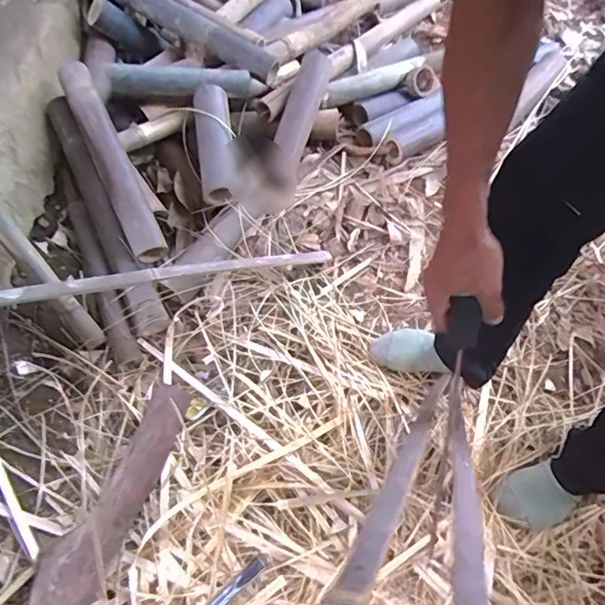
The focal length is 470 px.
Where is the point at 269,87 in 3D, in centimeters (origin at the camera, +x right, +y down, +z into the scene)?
(-8.7, -57.5, 127.4)

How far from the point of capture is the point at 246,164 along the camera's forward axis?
112.8 centimetres

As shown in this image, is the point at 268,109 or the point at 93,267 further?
the point at 268,109

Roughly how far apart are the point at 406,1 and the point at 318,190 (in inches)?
33.47

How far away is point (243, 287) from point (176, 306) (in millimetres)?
154

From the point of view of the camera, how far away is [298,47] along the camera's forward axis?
134.9 centimetres

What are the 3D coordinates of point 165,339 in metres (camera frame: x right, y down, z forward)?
(-0.291, 0.080, 1.011)

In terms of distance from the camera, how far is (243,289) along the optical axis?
1069mm

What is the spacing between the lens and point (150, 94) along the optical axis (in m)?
1.121

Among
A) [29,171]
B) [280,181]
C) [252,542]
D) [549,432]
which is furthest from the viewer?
[280,181]

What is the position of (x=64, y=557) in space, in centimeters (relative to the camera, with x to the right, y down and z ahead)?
(-36.8, 39.5, 73.1)

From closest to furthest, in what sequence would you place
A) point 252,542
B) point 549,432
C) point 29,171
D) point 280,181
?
point 252,542 < point 549,432 < point 29,171 < point 280,181

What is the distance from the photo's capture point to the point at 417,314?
101.4 centimetres

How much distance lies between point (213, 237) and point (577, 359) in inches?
32.00

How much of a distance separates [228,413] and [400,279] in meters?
0.480

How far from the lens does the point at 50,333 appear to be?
0.971m

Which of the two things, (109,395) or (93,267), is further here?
(93,267)

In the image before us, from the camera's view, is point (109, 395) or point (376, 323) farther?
point (376, 323)

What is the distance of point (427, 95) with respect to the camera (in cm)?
131.3

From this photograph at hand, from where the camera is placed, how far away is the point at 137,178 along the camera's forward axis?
3.545 ft

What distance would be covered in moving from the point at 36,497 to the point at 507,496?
81.3 cm

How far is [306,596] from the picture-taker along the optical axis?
0.729 meters

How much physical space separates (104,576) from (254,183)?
0.842 metres
